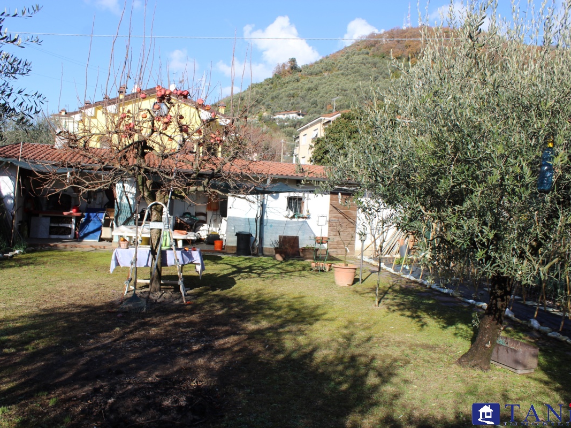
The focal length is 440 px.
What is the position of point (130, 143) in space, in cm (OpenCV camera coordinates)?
(-246, -112, 693)

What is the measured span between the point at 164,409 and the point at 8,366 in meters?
1.96

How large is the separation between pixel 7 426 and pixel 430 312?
676cm

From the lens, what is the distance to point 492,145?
3.91 m

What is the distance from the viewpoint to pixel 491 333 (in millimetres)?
5145

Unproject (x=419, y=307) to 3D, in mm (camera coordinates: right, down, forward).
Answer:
(2562, 1790, 8440)

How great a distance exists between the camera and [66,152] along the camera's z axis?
25.9 feet

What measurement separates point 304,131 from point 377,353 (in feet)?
128

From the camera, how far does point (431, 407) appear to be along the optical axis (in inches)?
162

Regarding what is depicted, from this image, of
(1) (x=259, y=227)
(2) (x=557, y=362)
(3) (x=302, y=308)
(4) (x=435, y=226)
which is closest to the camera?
(4) (x=435, y=226)

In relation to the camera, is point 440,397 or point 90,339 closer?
point 440,397

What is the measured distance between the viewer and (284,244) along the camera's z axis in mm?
15376

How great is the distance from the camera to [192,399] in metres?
3.84

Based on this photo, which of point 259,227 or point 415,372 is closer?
point 415,372

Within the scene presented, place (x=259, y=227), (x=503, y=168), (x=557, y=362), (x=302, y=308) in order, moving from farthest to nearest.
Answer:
(x=259, y=227) → (x=302, y=308) → (x=557, y=362) → (x=503, y=168)

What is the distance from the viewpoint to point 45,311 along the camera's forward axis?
6.55 metres

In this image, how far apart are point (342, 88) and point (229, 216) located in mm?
40694

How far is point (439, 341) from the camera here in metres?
6.30

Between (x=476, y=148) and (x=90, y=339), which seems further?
(x=90, y=339)

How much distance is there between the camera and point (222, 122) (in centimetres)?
866

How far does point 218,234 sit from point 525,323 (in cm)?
1117

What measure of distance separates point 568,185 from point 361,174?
2.31 meters

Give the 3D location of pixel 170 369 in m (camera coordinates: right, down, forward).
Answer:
(-1.19, 1.62, 4.56)
